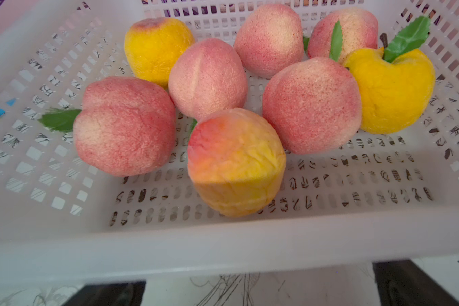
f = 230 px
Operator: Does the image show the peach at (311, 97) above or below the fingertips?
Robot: In the image, the peach at (311, 97) is above the fingertips.
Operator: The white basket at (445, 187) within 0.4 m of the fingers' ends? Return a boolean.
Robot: True
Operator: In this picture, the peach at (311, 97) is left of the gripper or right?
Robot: Confirmed: right.
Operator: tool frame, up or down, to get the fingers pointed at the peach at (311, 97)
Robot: In the gripper frame, pointing straight at the peach at (311, 97) requires the gripper to move up.
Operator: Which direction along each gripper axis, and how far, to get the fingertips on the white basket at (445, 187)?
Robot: You'd move 14.6 cm right, 3.6 cm down and 8.0 cm forward.
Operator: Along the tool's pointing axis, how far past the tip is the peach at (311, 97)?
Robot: Roughly 8.1 cm.
